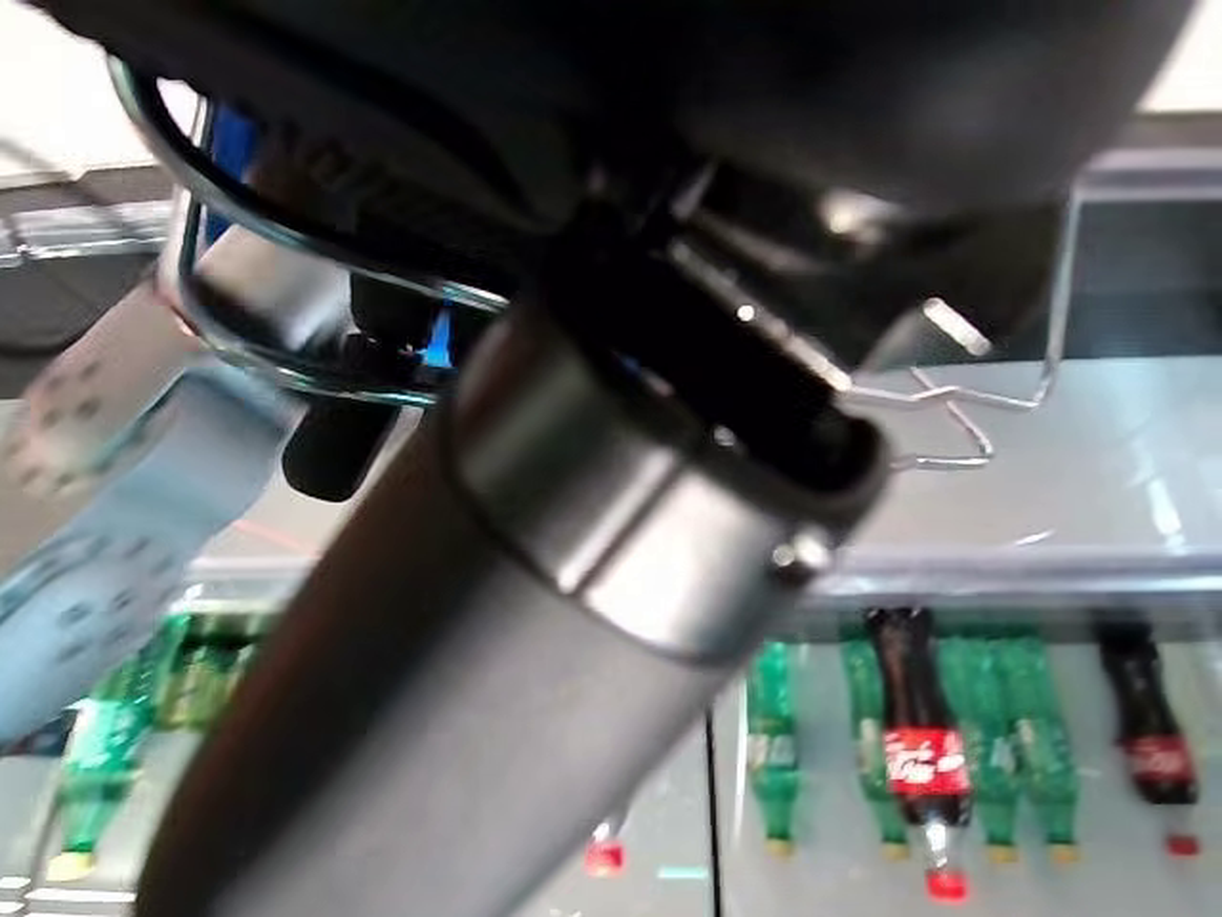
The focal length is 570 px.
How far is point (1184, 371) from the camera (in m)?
0.824
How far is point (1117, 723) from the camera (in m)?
0.661
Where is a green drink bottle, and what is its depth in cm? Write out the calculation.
Pixel: (1045, 753)
Edges: (1016, 754), (1071, 744)
Span in the image = sqrt((1071 - 1016)^2 + (754 - 744)^2) = 56 px
True span ≈ 5.9 cm
Distance from the camera = focal length * true span / span in the image = 570 * 5.9 / 56 = 60.1 cm
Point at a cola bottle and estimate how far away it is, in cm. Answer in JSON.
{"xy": [923, 744], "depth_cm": 46.5}
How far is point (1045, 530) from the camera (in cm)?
74.2
